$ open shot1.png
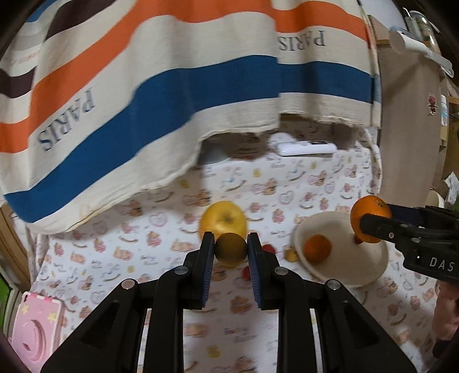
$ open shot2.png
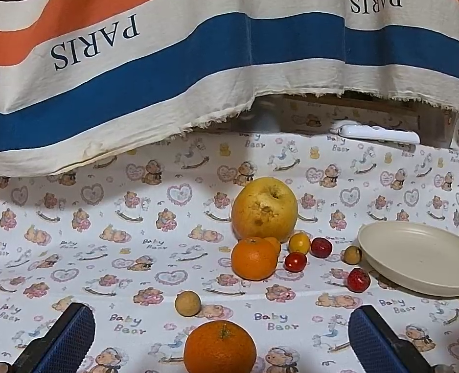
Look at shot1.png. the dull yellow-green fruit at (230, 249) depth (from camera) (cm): 11
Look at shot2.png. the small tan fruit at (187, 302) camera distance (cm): 25
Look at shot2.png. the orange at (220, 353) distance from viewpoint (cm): 17
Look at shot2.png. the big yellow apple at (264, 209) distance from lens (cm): 37
